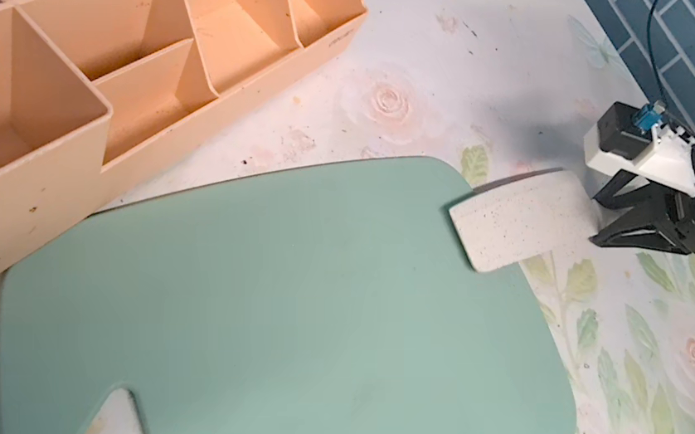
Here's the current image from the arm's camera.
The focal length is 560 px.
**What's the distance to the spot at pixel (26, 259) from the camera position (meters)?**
0.308

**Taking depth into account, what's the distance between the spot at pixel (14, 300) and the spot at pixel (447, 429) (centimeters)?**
25.3

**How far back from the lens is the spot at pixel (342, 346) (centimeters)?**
36.1

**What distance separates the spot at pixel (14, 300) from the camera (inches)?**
11.7

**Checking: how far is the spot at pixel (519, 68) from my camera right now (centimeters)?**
58.4

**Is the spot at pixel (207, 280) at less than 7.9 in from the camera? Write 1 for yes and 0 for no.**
0

